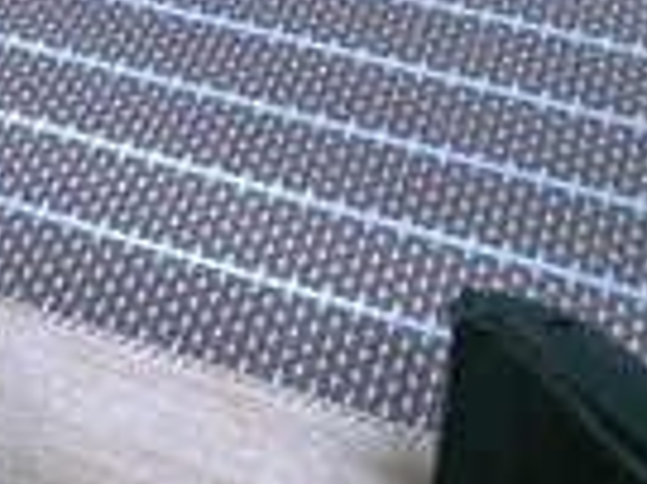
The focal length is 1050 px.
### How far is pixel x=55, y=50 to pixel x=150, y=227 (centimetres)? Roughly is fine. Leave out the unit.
3

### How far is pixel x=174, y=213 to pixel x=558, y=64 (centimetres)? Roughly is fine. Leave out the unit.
6

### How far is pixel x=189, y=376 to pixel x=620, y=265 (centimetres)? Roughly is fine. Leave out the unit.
5

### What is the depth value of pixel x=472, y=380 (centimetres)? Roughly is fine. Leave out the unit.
9

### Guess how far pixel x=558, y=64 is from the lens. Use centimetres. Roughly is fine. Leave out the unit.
15

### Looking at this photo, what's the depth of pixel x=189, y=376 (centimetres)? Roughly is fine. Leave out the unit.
11

